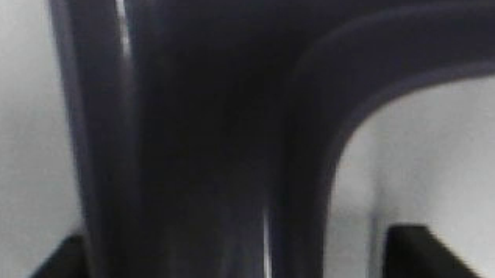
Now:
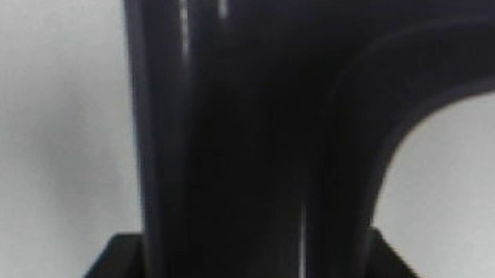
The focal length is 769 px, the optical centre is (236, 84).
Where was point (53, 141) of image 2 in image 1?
out of view
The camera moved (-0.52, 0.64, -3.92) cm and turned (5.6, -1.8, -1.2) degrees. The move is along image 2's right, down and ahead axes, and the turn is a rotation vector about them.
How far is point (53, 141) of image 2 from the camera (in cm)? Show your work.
In image 1: out of view, so can't triangulate
Depth by eye: about 17.1 cm
